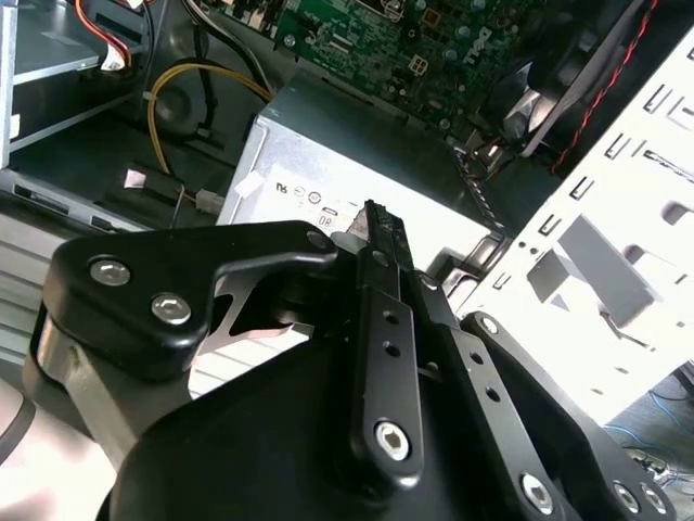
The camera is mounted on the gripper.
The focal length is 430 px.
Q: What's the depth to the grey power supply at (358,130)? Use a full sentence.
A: The depth of the grey power supply at (358,130) is 10.2 in.
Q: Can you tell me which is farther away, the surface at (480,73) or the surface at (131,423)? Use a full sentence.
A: Checking the surface at (480,73) against the surface at (131,423), the farther from the camera turns out to be the surface at (480,73).
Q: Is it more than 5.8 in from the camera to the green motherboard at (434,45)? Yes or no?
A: yes
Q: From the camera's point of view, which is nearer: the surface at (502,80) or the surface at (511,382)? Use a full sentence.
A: Between the surface at (502,80) and the surface at (511,382), the one closer to the camera is the surface at (511,382).
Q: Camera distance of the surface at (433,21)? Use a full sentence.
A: The surface at (433,21) sits 11.7 in from the camera.
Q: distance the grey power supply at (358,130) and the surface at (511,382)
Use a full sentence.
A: The vector from the grey power supply at (358,130) to the surface at (511,382) has a length of 7.6 in.
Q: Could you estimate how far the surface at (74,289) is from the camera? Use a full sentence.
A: The surface at (74,289) has a depth from the camera of 2.7 in.
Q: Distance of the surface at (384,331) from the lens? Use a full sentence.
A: The distance from the camera to the surface at (384,331) comes out to 3.5 in.
